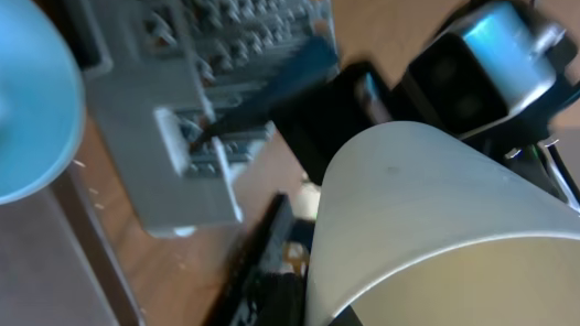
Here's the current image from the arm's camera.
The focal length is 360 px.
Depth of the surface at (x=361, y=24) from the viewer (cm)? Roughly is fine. Roughly 80 cm from the viewpoint.
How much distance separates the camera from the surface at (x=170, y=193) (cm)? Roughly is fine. 31 cm, roughly.
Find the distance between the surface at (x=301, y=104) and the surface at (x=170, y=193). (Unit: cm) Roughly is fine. About 17 cm.
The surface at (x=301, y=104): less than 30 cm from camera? yes
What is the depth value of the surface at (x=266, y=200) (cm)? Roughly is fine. Looks like 61 cm.
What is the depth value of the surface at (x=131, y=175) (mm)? Close to 315 mm.
